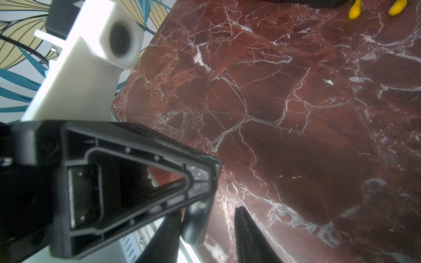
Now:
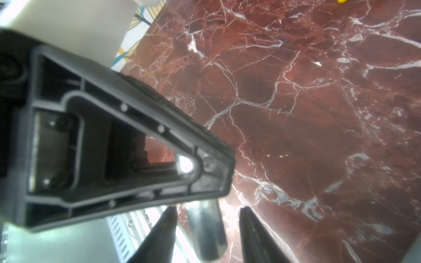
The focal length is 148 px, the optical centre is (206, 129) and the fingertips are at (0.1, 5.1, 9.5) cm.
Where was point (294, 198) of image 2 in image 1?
[309, 222]
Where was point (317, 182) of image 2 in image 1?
[332, 206]
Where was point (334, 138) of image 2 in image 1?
[348, 161]
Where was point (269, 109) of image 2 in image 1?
[280, 128]
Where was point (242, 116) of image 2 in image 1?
[252, 133]
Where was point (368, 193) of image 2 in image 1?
[387, 220]
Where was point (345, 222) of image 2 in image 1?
[363, 250]
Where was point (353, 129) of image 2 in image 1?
[369, 153]
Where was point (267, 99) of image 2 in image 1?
[278, 117]
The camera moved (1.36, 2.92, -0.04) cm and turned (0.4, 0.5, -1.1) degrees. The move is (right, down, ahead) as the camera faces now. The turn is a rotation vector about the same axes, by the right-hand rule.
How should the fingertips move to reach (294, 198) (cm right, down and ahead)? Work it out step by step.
In image 1: (309, 222)
Lens distortion: small, but non-square pixels can throw off triangulation
Depth ≈ 17.6 cm
Right of the camera ≈ 10.5 cm
Down from the camera ≈ 7.7 cm
From the fingertips = (right, down, depth) − fingertips = (10.5, 7.7, 17.6) − (0.1, 5.1, 9.5) = (10.4, 2.6, 8.1) cm
Would the fingertips close on that exact spot? no
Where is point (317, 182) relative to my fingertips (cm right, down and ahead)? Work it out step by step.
In image 1: (332, 206)
Lens distortion: small
Corrected for the turn = (332, 206) rotated by (-0.4, -0.5, 1.1) degrees = (329, 209)
Shift in y = 209 − 182 = 27 px
Pixels from centre = 209 − 129 = 80 px
Depth = (focal length × move down − pixels from centre × move ahead) ÷ shift = (148 × 2.92 − 80 × (-0.04)) ÷ 27 = (432.16 − (-3.2)) ÷ 27 = 435.36 ÷ 27 = 16.1 cm
Right of the camera ≈ 12.1 cm
Down from the camera ≈ 5.4 cm
From the fingertips = (right, down, depth) − fingertips = (12.1, 5.4, 16.1) − (0.1, 5.1, 9.5) = (12.0, 0.3, 6.6) cm
Would the fingertips close on that exact spot? no
